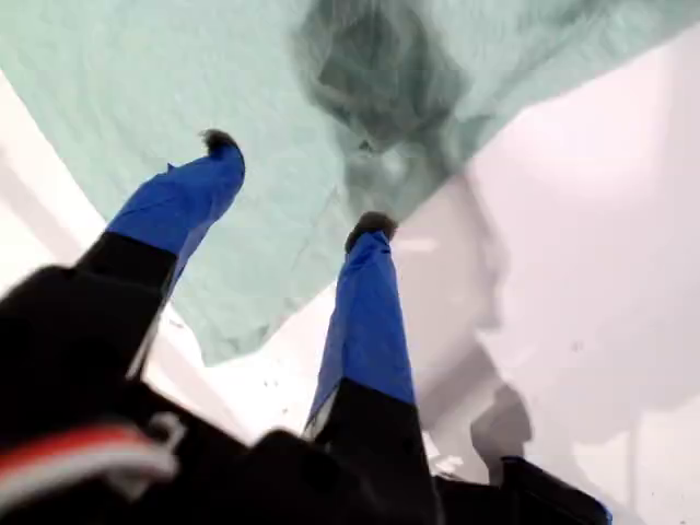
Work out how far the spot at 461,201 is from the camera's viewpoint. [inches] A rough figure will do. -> About 10in.
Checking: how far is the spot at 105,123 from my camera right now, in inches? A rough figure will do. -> About 11in.
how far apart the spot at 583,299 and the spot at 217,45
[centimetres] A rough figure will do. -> About 21cm.
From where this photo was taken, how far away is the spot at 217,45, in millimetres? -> About 246mm.
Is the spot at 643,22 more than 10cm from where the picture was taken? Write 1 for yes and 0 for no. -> 1
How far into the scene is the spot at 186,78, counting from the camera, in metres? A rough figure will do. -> About 0.26m.
